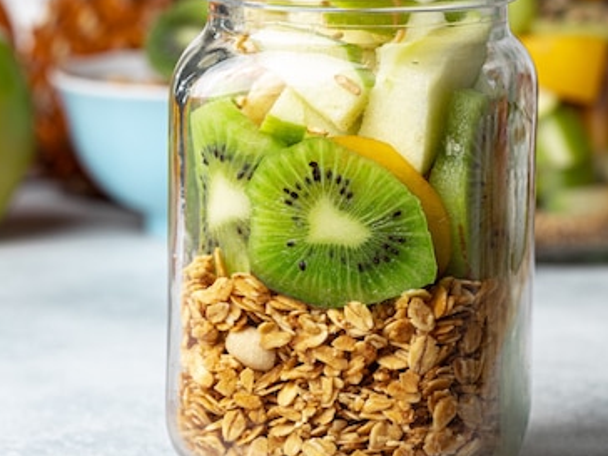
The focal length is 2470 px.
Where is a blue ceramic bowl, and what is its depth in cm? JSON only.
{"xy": [119, 129], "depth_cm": 82.8}
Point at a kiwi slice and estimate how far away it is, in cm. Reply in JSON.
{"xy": [336, 228], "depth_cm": 55.6}
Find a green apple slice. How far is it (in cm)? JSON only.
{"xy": [421, 87], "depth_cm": 55.4}
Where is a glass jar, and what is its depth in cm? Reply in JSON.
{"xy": [353, 214], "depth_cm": 55.5}
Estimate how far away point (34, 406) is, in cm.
65.3
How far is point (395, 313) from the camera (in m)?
0.56
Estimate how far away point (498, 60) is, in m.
0.58
